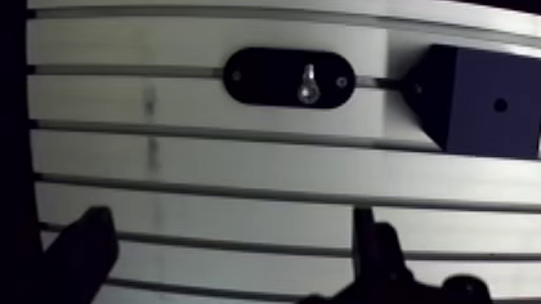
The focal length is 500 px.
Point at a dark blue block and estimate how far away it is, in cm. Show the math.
Location: (473, 89)
Endpoints: (466, 154), (479, 50)
Size in the image = sqrt((479 - 466)**2 + (154 - 50)**2) = 105 px
Real size ~ 7.4 cm
Depth = focal length * real size / size in the image = 500 * 7.4 / 105 = 35.2 cm
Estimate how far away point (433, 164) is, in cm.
41.6
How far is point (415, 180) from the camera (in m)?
0.419
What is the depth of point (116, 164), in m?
0.408
